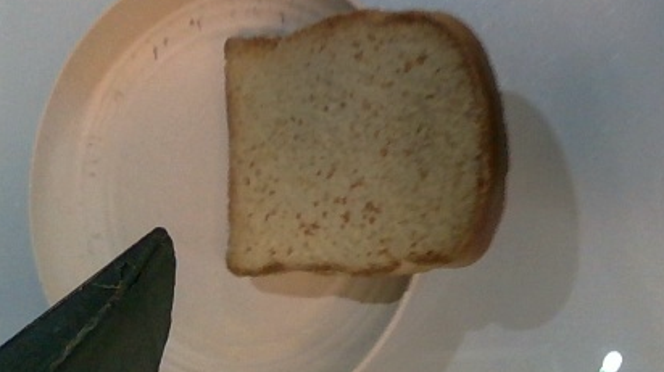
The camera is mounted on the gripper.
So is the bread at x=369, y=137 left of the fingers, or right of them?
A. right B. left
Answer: B
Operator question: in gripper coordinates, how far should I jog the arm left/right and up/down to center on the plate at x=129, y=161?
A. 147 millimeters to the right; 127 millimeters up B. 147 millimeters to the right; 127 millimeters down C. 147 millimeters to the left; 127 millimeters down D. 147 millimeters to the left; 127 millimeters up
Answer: C
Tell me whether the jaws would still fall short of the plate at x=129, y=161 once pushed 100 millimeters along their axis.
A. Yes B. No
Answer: A
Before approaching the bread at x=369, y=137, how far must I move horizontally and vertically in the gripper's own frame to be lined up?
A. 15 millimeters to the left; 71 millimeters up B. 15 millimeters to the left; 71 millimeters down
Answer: B
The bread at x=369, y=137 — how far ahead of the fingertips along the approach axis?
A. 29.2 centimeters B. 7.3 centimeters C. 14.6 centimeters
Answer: C
